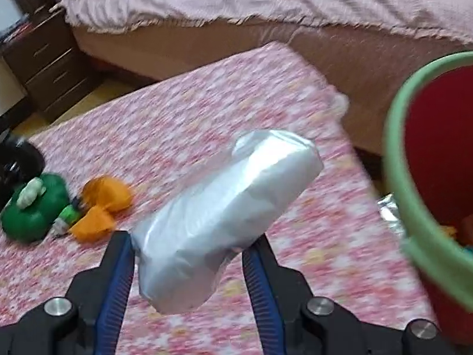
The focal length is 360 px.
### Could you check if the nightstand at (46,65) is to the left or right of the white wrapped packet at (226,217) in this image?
left

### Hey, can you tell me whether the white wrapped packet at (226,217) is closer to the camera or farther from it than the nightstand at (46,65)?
closer

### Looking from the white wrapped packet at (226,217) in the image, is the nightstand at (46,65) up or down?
up

